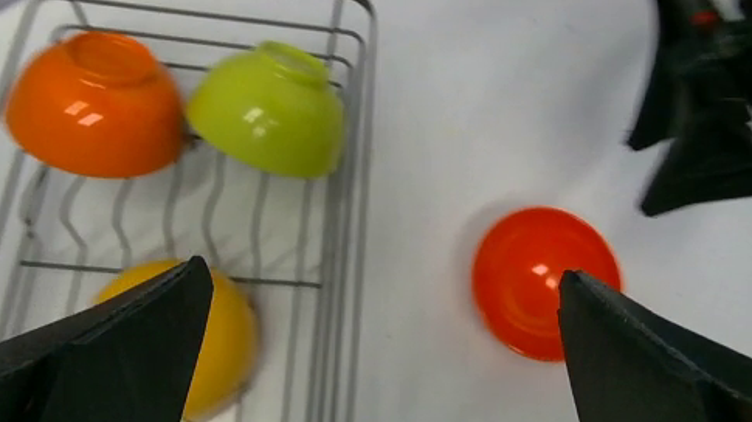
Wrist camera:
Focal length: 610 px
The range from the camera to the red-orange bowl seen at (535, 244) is 46.5 cm.
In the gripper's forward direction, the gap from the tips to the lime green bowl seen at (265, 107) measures 20.9 cm.
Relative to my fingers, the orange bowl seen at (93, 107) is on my left.
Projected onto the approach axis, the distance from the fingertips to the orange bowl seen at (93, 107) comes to 19.6 cm.
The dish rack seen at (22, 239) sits 39.8 cm from the gripper's fingertips.
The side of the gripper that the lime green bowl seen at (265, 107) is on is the left.
